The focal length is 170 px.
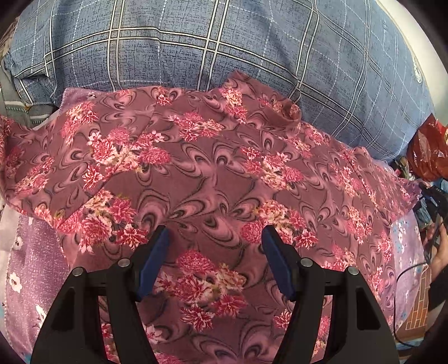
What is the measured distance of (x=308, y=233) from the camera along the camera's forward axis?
0.141 m

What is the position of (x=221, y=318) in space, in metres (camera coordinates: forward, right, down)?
(0.091, 0.003, 0.090)

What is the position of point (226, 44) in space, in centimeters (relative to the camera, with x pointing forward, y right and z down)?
(16.8, 1.2, -18.0)

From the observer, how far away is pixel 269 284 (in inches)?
4.43

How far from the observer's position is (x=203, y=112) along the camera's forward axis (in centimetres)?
19.3

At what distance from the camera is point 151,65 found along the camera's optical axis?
0.595ft

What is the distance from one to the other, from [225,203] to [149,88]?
178 mm

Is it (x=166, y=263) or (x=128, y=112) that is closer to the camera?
(x=166, y=263)

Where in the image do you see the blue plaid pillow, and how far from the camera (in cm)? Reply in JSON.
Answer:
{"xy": [224, 45], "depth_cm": 16.9}

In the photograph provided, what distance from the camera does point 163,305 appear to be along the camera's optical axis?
0.287 ft

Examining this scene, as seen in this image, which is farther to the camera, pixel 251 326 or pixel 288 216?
pixel 288 216

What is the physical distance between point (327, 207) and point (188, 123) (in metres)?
0.184

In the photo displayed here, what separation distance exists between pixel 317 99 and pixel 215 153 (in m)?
0.200

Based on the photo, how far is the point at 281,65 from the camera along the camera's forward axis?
0.187 m

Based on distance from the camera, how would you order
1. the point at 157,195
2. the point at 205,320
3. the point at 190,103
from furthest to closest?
the point at 190,103, the point at 157,195, the point at 205,320

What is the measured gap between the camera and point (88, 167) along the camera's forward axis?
12.1cm

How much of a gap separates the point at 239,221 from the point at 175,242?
0.174 ft

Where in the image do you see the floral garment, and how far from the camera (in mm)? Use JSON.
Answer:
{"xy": [218, 174], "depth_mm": 153}

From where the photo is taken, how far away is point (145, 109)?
6.79 inches
